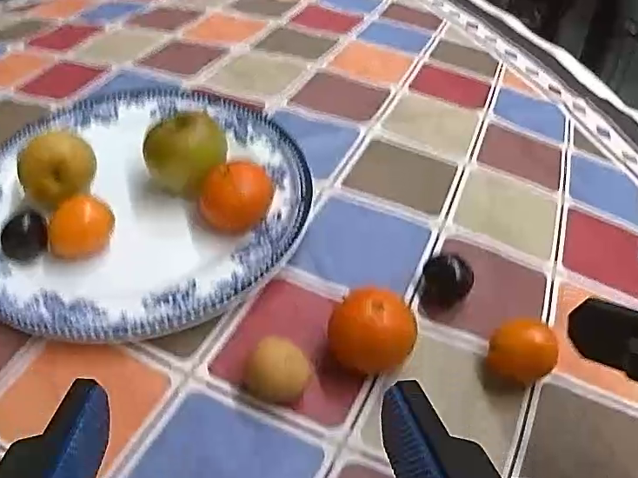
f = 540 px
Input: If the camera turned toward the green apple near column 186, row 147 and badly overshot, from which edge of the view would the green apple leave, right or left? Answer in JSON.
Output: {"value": "right"}
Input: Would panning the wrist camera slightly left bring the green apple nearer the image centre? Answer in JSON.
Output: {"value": "yes"}
